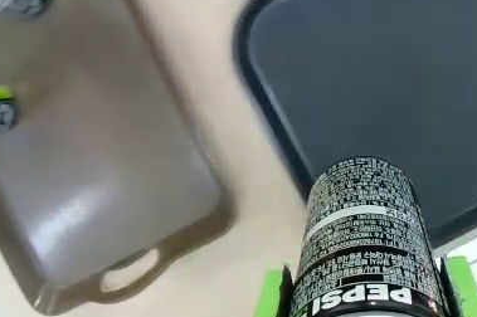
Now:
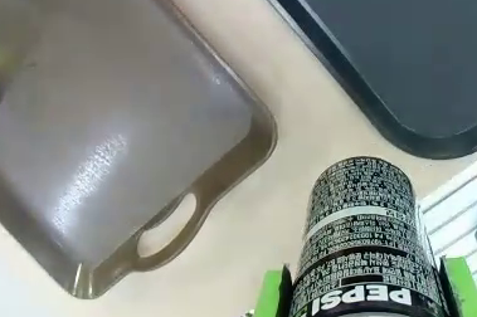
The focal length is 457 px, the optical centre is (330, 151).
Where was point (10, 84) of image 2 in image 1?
[27, 115]
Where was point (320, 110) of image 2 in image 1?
[276, 205]
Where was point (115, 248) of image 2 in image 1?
[81, 278]
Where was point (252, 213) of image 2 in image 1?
[203, 278]
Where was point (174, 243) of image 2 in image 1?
[132, 285]
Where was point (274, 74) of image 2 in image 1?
[245, 168]
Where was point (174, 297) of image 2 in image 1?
out of view
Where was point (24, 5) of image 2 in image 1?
[57, 53]
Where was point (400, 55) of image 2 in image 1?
hidden
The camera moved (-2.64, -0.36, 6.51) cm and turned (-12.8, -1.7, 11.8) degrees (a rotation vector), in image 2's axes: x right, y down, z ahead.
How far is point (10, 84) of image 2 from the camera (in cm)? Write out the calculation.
Same point in image 1: (27, 115)
Lens distortion: too large to triangulate
Estimated depth ≈ 33.0 cm
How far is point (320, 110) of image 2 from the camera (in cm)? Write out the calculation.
Same point in image 1: (276, 205)
Lens distortion: small
Corrected for the turn = (276, 205) rotated by (12.8, 1.7, -11.8) degrees = (291, 112)
Parallax in x = 291 - 320 = -29 px
Pixels from centre = 291 - 330 = -39 px
Depth = (focal length × move right - pixels from centre × move ahead) / parallax = (457 × (-2.64) - (-39) × 6.51) / (-29) = (-1206.48 - (-253.89)) / (-29) = -952.59 / (-29) = 32.8 cm
